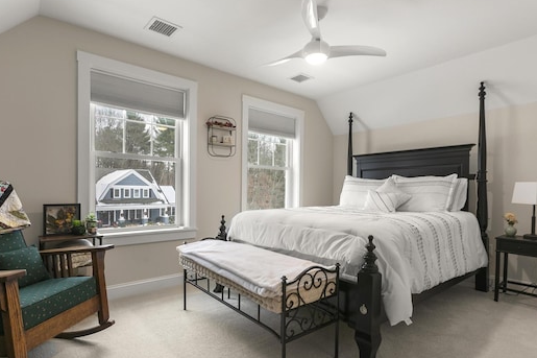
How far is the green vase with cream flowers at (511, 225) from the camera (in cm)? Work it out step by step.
Endpoints: (510, 212), (511, 236)
True size ≈ 24.5 cm
Size in pixels = √((511 - 510)² + (236 - 212)²) = 24 px
Focal length ≈ 300 px
Distance from the camera = focal length · true size / size in pixels = 300 · 24.5 / 24 = 306.2 cm
